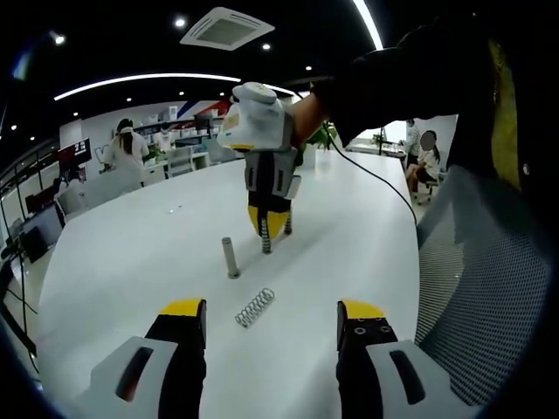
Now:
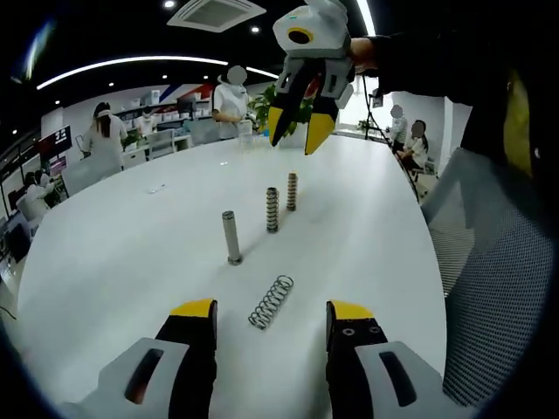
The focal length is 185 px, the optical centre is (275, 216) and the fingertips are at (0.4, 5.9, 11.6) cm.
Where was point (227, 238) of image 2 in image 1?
[226, 258]
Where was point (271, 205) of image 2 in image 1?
[264, 232]
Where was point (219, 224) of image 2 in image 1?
[221, 247]
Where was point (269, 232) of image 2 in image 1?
[264, 253]
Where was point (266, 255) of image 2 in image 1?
[258, 272]
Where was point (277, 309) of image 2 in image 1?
[258, 314]
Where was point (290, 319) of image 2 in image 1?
[272, 324]
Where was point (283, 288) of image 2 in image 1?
[265, 298]
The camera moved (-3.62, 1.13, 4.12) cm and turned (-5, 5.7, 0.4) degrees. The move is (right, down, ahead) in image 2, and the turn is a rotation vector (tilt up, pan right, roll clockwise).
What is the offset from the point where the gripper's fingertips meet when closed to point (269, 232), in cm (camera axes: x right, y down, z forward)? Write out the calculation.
In image 1: (264, 253)
Lens distortion: small
Without the rotation = (264, 253) rotated by (5, -5.7, -0.4) degrees = (246, 237)
Parallax in x = 246 - 269 = -23 px
Pixels from centre = 246 - 275 = -29 px
Depth = (focal length · move right - pixels from centre · move ahead) / parallax = (185 · (-3.62) - (-29) · 4.12) / (-23) = (-669.7 - (-119.48)) / (-23) = -550.22 / (-23) = 23.9 cm
Right of the camera = (x - centre x) · depth / focal length = (269 - 275) · 23.9 / 185 = -0.8 cm
Down from the camera = (y - centre y) · depth / focal length = (232 - 216) · 23.9 / 185 = 2.1 cm
Offset = (right, down, depth) - fingertips = (-0.8, 2.1, 23.9) - (0.4, 5.9, 11.6) = (-1.2, -3.8, 12.3) cm
Would closing now pinch that exact spot? no
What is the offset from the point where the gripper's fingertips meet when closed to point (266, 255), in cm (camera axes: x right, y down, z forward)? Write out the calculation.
In image 1: (258, 272)
Lens distortion: small
Without the rotation = (258, 272) rotated by (5, -5.7, -0.4) degrees = (240, 256)
Parallax in x = 240 - 266 = -26 px
Pixels from centre = 240 - 275 = -35 px
Depth = (focal length · move right - pixels from centre · move ahead) / parallax = (185 · (-3.62) - (-35) · 4.12) / (-26) = (-669.7 - (-144.2)) / (-26) = -525.5 / (-26) = 20.2 cm
Right of the camera = (x - centre x) · depth / focal length = (266 - 275) · 20.2 / 185 = -1.0 cm
Down from the camera = (y - centre y) · depth / focal length = (255 - 216) · 20.2 / 185 = 4.3 cm
Offset = (right, down, depth) - fingertips = (-1.0, 4.3, 20.2) - (0.4, 5.9, 11.6) = (-1.4, -1.6, 8.6) cm
Would closing now pinch that exact spot? no
